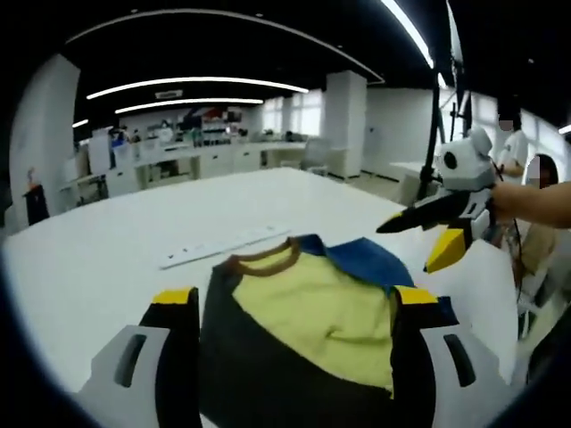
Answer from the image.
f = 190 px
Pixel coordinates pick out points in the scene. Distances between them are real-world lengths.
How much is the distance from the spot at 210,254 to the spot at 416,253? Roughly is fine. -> 424 mm.
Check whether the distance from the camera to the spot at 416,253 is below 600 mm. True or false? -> True.
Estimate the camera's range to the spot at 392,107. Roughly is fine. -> 3838 mm.
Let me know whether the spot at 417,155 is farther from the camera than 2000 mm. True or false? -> True.
